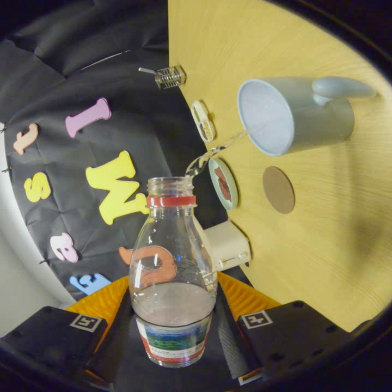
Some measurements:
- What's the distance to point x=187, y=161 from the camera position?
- 77.9 cm
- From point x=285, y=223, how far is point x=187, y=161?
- 56.7 cm
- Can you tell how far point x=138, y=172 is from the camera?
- 79.0 cm
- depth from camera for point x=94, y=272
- 92.4 cm
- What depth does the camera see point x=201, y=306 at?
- 8.8 cm
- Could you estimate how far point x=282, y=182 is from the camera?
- 27.5 cm
